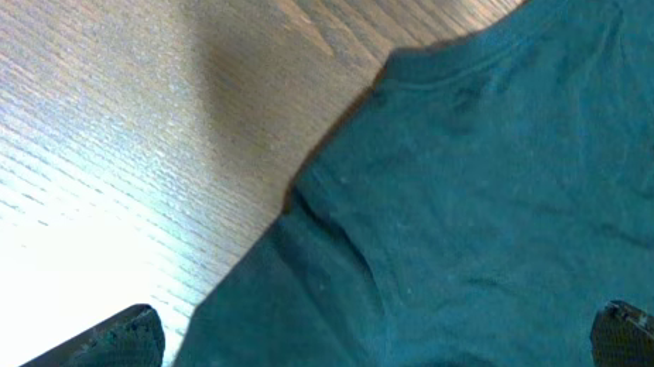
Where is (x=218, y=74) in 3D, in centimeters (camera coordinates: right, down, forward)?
(-5.9, -6.0, 25.7)

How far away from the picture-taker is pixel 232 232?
26.6 centimetres

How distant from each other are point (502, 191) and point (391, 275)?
0.102 metres

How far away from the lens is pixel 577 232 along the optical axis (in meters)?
0.344

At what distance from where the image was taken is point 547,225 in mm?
334

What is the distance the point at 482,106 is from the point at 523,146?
46mm

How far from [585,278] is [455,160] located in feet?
0.519

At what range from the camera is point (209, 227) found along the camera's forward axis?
10.32 inches

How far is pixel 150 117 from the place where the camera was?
0.248m

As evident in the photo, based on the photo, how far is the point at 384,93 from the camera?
287 millimetres

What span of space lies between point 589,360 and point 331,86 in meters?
0.304

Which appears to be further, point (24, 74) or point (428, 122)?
point (428, 122)

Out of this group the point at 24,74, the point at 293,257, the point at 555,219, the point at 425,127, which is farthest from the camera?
the point at 555,219

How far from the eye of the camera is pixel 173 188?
25.5cm

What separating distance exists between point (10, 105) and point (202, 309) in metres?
0.138

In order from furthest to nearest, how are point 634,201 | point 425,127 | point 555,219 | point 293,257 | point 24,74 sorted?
1. point 634,201
2. point 555,219
3. point 425,127
4. point 293,257
5. point 24,74

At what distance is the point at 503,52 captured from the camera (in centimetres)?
30.9

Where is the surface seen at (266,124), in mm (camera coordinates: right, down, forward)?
(-34, -34, 267)

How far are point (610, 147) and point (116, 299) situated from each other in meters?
0.363

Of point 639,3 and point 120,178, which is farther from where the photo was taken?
point 639,3

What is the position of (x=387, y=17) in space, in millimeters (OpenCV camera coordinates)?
(38, -105, 283)

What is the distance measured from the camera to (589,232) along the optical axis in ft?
1.139
